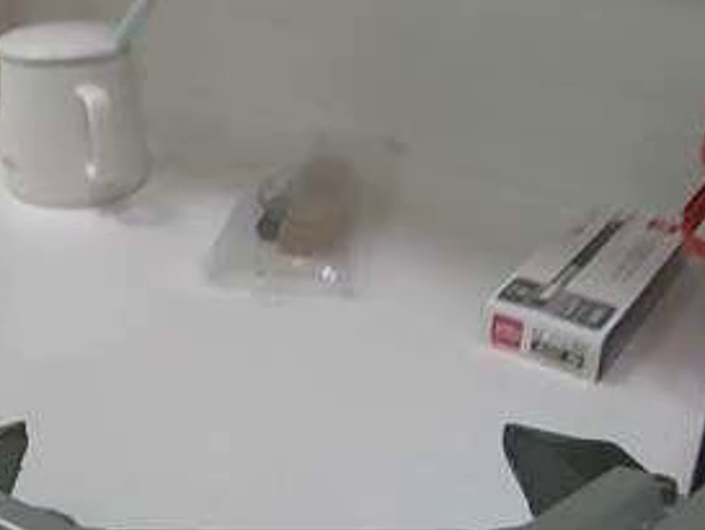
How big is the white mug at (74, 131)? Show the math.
Physical size: about 10.4 cm
Edges: (71, 23), (76, 204)
Size in pixels = sqrt((76 - 71)^2 + (204 - 23)^2) = 181 px
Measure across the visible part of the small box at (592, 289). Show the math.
Physical size: about 5.8 cm
Edges: (539, 250), (637, 322)
Size in pixels = sqrt((637 - 539)^2 + (322 - 250)^2) = 122 px
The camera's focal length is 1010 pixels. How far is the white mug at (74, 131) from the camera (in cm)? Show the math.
Depth = focal length * physical size / size in pixels = 1010 * 10.4 / 181 = 58.0 cm
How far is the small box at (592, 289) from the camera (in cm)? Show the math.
Depth = focal length * physical size / size in pixels = 1010 * 5.8 / 122 = 48.0 cm
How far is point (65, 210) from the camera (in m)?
0.582
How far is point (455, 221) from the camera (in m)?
0.556
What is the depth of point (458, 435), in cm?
39.0
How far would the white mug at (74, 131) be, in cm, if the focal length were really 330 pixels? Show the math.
Depth = focal length * physical size / size in pixels = 330 * 10.4 / 181 = 19.0 cm
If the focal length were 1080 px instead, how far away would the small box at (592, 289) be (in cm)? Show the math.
Depth = focal length * physical size / size in pixels = 1080 * 5.8 / 122 = 51.3 cm
